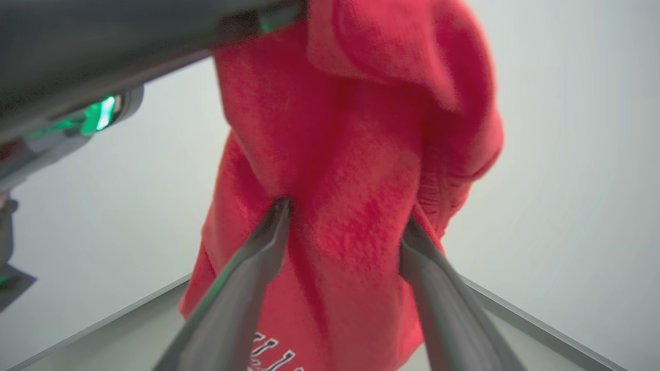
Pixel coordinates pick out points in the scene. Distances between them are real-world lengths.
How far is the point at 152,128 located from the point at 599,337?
941mm

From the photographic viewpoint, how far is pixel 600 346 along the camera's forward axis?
474mm

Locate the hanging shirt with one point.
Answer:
(361, 154)

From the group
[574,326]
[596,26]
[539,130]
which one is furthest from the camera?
[574,326]

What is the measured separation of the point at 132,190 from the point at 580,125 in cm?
77.8

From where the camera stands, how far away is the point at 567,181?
441 millimetres

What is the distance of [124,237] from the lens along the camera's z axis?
45.8cm

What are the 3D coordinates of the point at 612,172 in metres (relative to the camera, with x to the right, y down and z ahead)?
(0.471, -0.021, 0.396)

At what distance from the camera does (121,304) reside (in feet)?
1.650

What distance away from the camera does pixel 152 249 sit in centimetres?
50.7

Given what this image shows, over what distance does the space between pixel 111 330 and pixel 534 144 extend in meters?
0.953

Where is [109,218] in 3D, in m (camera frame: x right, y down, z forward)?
(-0.381, 0.058, 0.427)

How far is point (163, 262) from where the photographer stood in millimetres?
536

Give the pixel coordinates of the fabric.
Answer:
[345,216]

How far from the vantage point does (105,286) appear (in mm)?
465

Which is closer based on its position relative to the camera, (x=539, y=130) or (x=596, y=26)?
(x=596, y=26)

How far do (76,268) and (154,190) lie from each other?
0.181 m

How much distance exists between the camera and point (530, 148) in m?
0.463

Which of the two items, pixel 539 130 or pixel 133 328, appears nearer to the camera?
pixel 539 130
